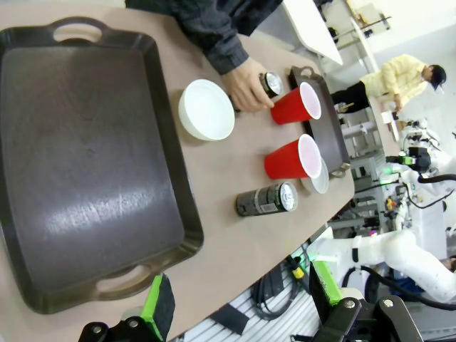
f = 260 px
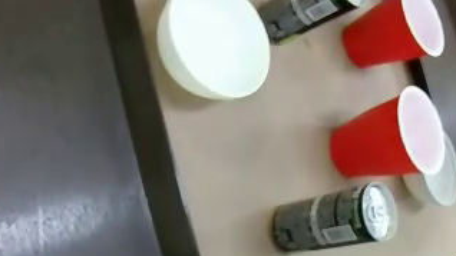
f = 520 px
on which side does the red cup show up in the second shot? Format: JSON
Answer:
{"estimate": "right"}
